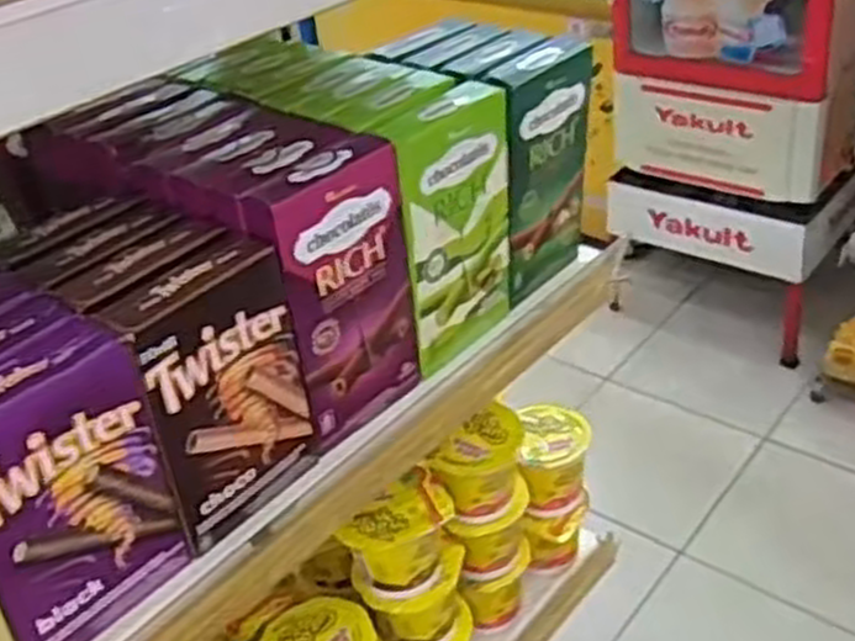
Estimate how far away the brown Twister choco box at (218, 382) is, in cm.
48.7
